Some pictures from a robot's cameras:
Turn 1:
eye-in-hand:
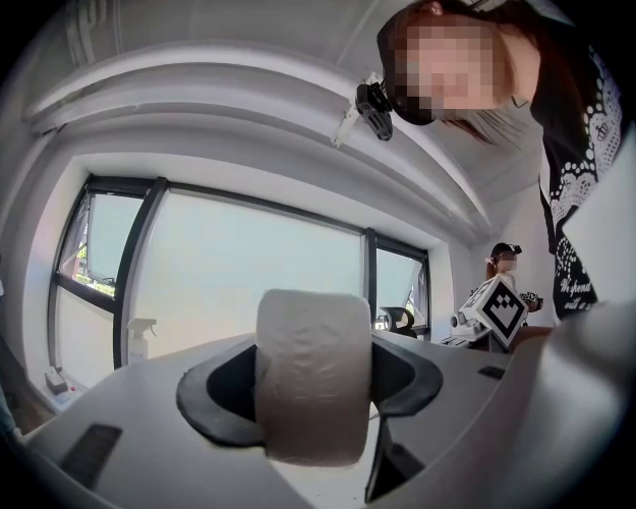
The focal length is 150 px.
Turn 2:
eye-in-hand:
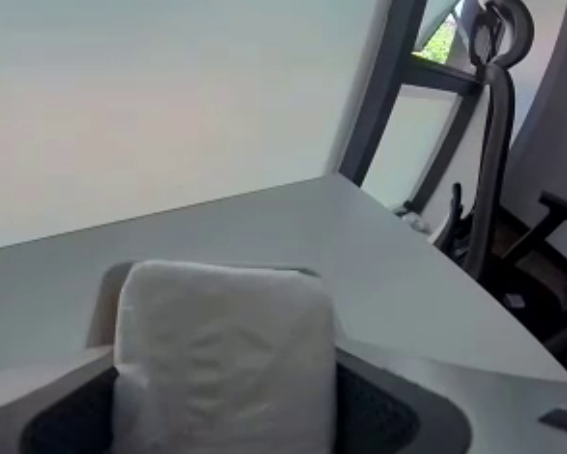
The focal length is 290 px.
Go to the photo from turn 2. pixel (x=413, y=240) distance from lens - 319 mm
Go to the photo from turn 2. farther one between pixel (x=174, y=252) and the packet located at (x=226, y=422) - pixel (x=174, y=252)
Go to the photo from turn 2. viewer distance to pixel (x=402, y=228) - 328 mm
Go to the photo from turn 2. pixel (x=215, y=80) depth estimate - 535 mm
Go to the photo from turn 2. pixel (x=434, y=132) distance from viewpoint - 1308 mm
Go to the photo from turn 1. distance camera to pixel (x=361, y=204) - 927 mm
